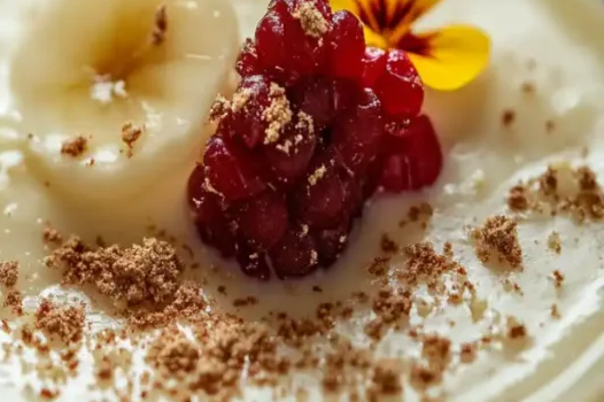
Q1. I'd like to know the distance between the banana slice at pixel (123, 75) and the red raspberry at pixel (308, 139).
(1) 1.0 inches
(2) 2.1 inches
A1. (1)

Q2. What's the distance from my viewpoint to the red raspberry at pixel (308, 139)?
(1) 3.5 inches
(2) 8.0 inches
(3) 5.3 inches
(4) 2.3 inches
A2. (2)

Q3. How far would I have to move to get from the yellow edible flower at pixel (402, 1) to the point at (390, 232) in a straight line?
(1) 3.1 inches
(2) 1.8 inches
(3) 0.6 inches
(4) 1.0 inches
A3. (4)

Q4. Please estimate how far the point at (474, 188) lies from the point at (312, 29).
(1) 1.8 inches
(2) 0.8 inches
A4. (2)

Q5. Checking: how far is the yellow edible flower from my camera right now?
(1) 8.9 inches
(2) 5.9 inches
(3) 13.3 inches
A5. (1)

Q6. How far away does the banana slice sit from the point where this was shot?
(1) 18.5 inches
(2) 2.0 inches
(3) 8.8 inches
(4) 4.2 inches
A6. (3)

